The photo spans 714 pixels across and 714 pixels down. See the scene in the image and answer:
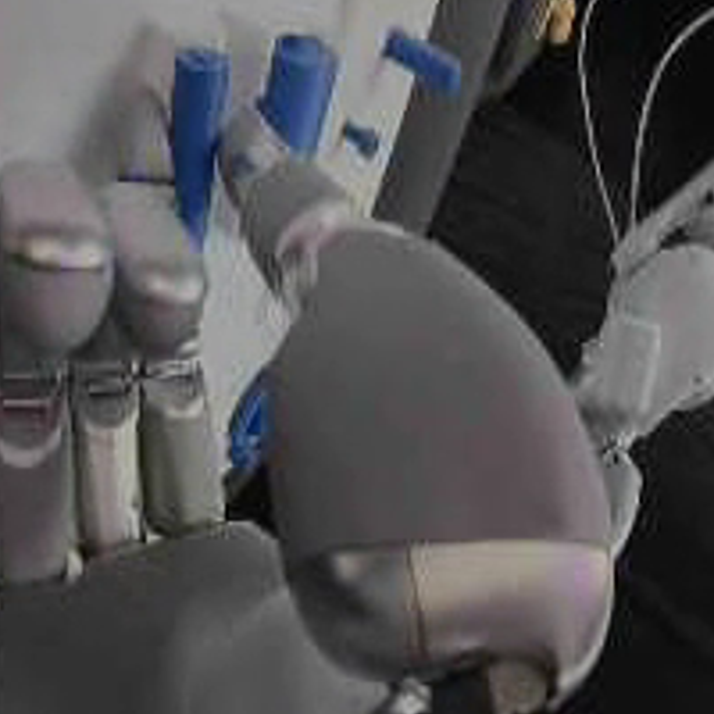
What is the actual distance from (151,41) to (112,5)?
0.018 m

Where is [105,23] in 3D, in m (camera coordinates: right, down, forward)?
(-0.060, -0.066, 0.094)

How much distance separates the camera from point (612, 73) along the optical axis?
8.548ft

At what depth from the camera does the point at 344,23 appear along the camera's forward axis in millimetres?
198

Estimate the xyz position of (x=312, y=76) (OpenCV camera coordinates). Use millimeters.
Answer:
(-12, -71, 141)

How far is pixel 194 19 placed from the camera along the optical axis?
0.120 metres

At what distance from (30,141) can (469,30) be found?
0.462 m

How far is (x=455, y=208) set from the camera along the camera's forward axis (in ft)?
5.936

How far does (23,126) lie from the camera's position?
0.088m

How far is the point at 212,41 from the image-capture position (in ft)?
0.430

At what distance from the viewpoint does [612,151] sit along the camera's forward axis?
276.1 cm

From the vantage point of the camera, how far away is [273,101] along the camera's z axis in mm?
144

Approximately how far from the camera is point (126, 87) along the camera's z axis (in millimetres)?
111

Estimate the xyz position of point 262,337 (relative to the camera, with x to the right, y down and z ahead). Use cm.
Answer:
(-6.1, -1.0, 30.8)
